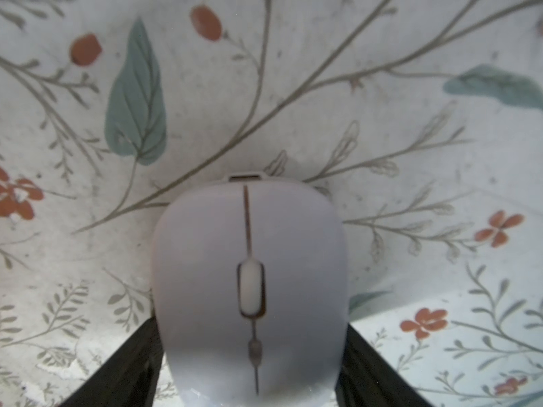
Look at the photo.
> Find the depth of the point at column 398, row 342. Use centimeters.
11.4
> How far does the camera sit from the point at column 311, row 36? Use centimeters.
5.9
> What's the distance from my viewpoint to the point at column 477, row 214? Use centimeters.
8.8
